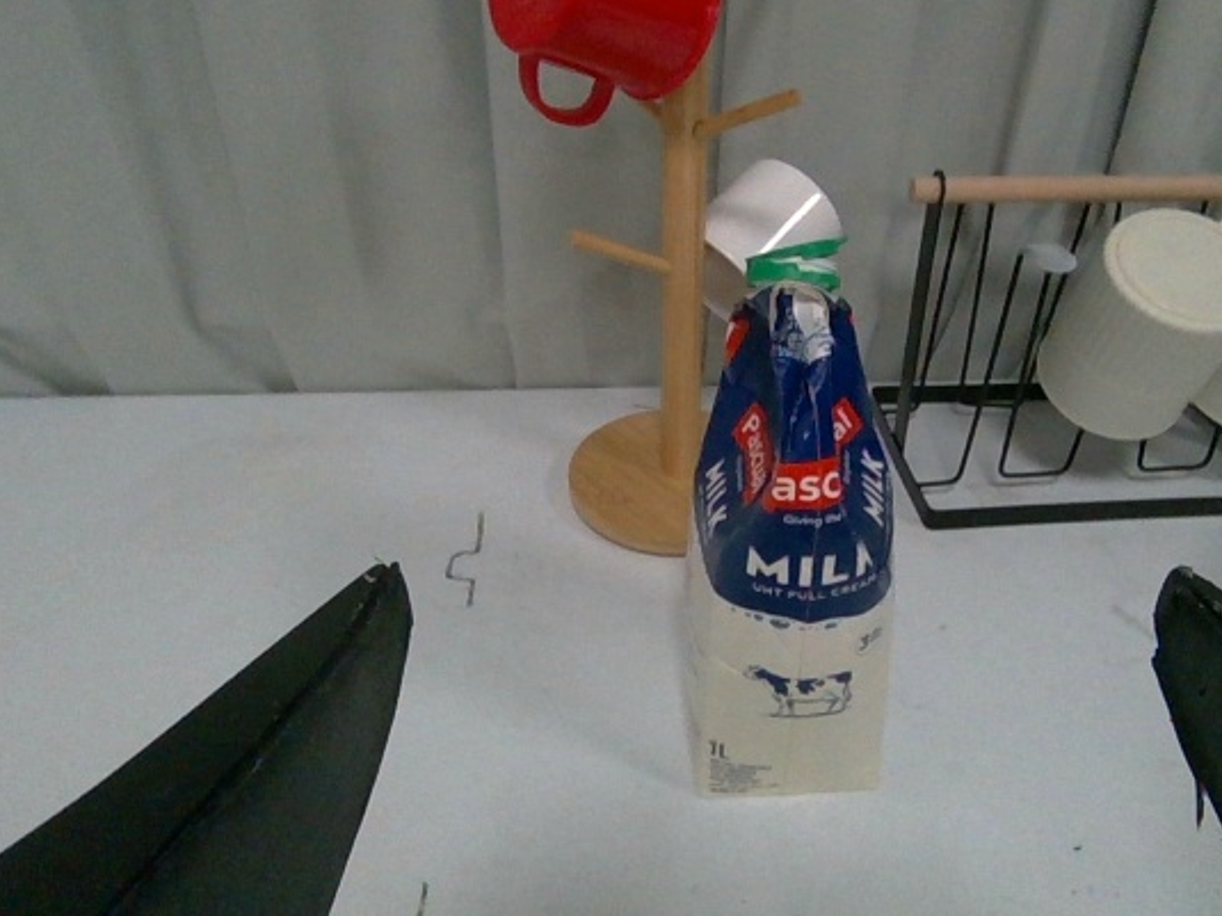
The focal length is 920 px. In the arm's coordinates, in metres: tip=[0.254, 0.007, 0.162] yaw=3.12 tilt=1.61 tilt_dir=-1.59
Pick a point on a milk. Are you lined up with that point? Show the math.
Milk: pixel (791, 572)
Going straight down, the gripper lands: below the picture
Error right in the picture ≈ 0.029 m
Error up in the picture ≈ 0.140 m
Picture right, in the arm's axes = (cos(yaw), sin(yaw)) = (cos(3.12), sin(3.12)) = (-1.000, 0.022)
Picture up, in the arm's axes = (-sin(yaw), cos(yaw)) = (-0.022, -1.000)
Move = error right · picture right + error up · picture up = 0.029 · (-1.000, 0.022) + 0.140 · (-0.022, -1.000) = (-0.032, -0.139) m
Goal = tip + move = (0.254, 0.007) + (-0.032, -0.139) = (0.222, -0.132) m
Length of the move = √((-0.032)² + (-0.139)²) = 0.143 m
Lined up (within 0.02 m)? 0.143 ≥ 0.02, so no
